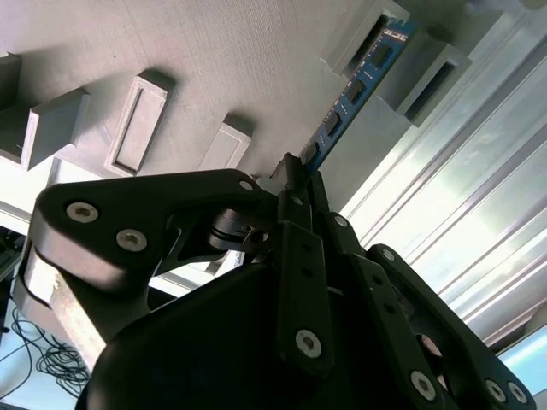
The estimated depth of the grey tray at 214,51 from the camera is 166 mm.
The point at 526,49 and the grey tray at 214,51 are 156 mm apart.
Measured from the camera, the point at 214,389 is 57 mm away.
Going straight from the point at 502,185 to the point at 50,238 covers 236 mm.
